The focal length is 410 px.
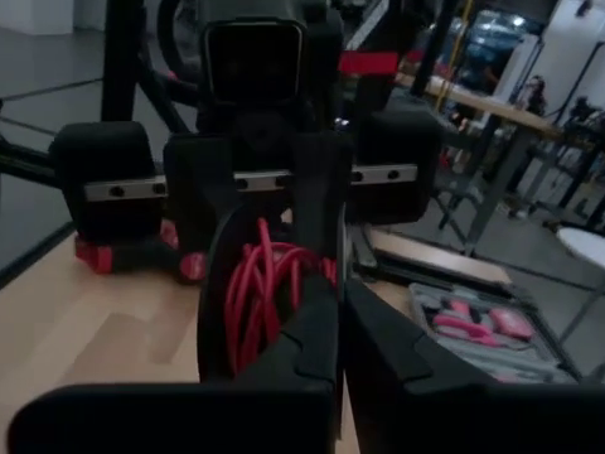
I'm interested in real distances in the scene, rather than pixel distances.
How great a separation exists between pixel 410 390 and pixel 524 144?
2.778 meters

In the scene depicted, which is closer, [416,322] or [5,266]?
[5,266]

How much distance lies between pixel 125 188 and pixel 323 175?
3.75 inches

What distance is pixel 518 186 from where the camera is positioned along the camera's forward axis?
416.4 centimetres

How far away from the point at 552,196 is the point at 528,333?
4020 mm

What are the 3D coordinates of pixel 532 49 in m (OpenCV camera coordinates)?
(1.883, -1.450, 3.337)

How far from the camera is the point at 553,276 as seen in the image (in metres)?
2.888

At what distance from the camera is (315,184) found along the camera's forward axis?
182mm

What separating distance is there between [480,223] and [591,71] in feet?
9.512

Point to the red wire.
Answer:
(260,300)

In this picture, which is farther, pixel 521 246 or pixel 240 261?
pixel 521 246

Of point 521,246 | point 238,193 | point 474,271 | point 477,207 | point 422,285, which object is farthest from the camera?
point 521,246

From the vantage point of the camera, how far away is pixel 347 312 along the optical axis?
0.086m

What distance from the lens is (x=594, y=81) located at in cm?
420.6

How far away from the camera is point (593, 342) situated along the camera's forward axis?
2.305m

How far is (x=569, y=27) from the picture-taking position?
4296 mm

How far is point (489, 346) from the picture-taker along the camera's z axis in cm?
56.4

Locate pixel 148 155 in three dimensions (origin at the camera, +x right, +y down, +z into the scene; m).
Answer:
(-0.074, -0.034, 0.196)
